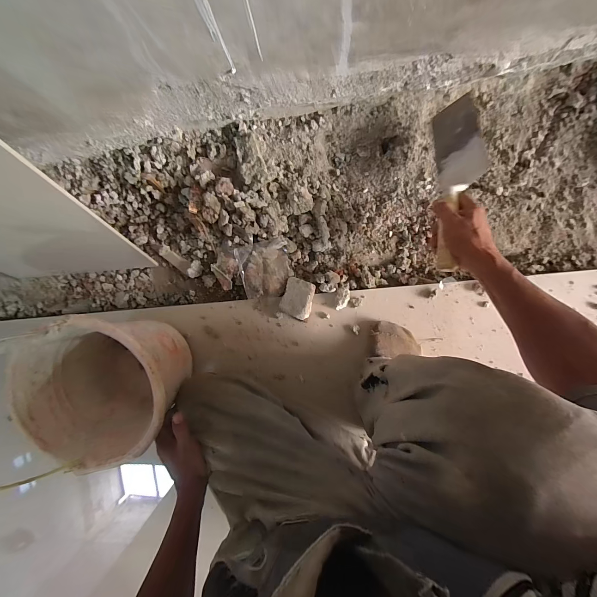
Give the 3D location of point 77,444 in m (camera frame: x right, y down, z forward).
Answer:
(-0.398, 0.263, 0.509)

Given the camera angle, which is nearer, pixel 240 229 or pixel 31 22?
pixel 31 22

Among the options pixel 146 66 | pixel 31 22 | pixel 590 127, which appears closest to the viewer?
pixel 31 22

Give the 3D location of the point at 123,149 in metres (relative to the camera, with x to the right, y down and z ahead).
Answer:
(-0.362, -0.306, 0.581)

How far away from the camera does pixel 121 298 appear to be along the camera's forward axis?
2.134 ft

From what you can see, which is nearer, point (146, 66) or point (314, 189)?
point (146, 66)

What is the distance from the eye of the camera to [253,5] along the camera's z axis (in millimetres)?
313

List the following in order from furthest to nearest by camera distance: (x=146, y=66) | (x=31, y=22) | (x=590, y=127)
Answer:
(x=590, y=127) → (x=146, y=66) → (x=31, y=22)

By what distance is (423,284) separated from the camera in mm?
553

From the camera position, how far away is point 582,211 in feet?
1.71

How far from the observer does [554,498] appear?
0.490ft

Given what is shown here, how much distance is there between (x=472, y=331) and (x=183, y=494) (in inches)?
22.97

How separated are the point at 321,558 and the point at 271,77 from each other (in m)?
0.57

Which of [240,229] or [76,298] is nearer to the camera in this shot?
[240,229]

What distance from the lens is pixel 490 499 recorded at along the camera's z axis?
0.16 m

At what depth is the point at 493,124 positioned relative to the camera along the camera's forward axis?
1.742 ft

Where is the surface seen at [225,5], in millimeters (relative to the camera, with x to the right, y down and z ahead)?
(-81, -323, 311)

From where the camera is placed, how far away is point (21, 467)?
0.79 m

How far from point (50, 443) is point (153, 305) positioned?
0.992 feet

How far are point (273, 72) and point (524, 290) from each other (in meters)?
0.47

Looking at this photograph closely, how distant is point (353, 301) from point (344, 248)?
111 millimetres

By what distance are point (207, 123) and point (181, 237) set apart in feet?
0.76

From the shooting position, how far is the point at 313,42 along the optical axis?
0.37m
